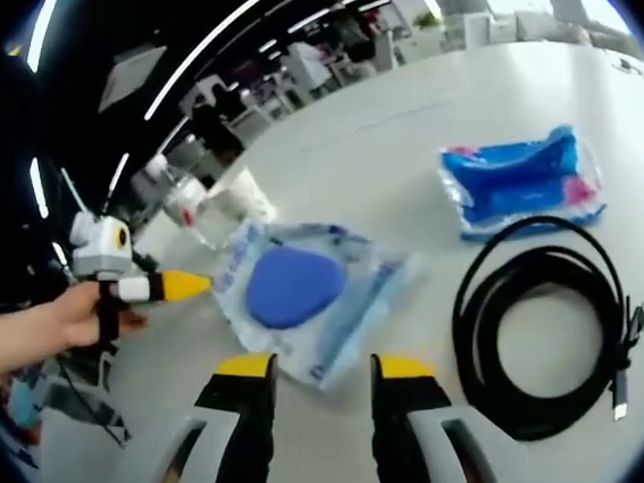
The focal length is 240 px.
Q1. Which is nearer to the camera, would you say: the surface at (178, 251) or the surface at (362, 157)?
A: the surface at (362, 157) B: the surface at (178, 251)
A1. A

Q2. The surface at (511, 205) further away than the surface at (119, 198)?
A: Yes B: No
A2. B

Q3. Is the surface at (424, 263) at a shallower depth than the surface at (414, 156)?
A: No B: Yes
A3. B

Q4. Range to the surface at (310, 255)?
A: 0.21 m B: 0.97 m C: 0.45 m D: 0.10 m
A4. A

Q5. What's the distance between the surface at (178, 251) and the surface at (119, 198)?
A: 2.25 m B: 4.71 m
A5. B

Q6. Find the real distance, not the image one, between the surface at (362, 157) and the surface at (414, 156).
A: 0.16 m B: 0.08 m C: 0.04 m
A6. B

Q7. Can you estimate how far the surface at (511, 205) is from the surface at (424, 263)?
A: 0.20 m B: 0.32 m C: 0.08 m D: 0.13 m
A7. C

